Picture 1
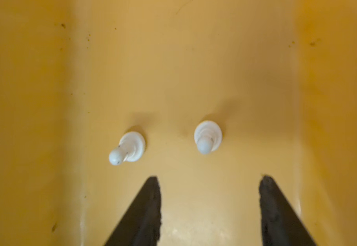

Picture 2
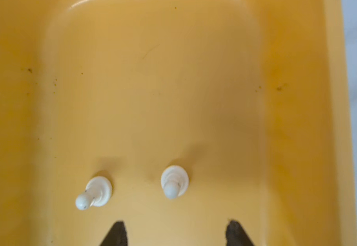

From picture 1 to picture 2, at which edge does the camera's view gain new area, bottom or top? Top.
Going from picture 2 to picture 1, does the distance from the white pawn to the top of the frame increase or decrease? Decrease.
